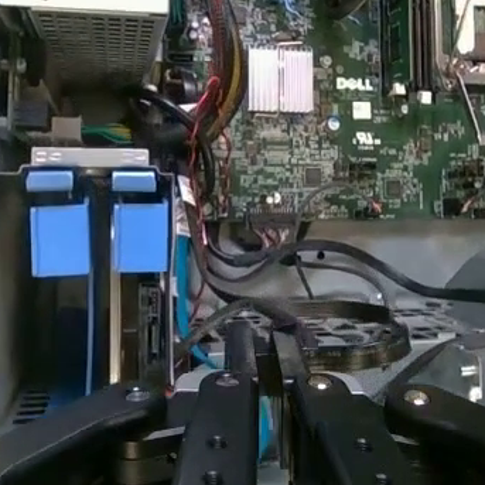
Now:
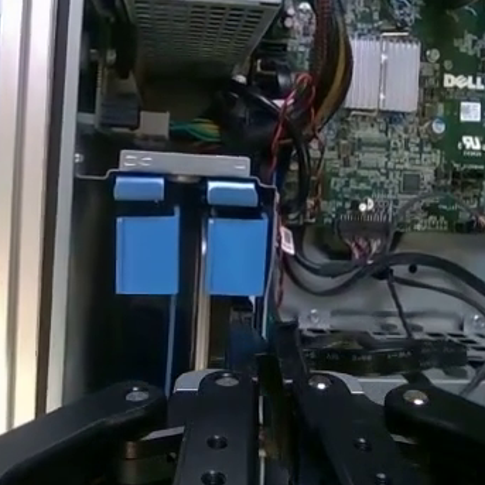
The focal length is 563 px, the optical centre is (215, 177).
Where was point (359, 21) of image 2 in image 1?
[258, 33]
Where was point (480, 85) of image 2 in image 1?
[368, 86]
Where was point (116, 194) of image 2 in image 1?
[28, 186]
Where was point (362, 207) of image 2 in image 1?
[270, 200]
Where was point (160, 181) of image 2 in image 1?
[69, 174]
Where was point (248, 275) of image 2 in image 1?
[152, 253]
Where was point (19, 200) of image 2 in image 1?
out of view
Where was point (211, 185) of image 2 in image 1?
[115, 175]
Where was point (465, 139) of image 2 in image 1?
[359, 135]
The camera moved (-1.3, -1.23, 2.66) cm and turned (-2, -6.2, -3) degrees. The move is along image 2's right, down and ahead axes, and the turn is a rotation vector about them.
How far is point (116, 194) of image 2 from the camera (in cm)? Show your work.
Match in image 1: (28, 186)
Lens distortion: small
With the camera's turn undone = (28, 186) rotated by (2, 6.2, 3) degrees = (94, 158)
Parallax in y = 158 − 194 = -36 px
Pixels from centre = 158 − 177 = -19 px
Depth = (focal length × move down − pixels from centre × move ahead) ÷ parallax = (563 × (-1.23) − (-19) × 2.66) ÷ (-36) = (-692.49 − (-50.54)) ÷ (-36) = -641.95 ÷ (-36) = 17.8 cm
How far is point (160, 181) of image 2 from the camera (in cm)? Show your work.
Match in image 1: (69, 174)
Lens distortion: small
With the camera's turn undone = (69, 174) rotated by (2, 6.2, 3) degrees = (133, 149)
Parallax in y = 149 − 181 = -32 px
Pixels from centre = 149 − 177 = -28 px
Depth = (focal length × move down − pixels from centre × move ahead) ÷ parallax = (563 × (-1.23) − (-28) × 2.66) ÷ (-32) = (-692.49 − (-74.48)) ÷ (-32) = -618.01 ÷ (-32) = 19.3 cm
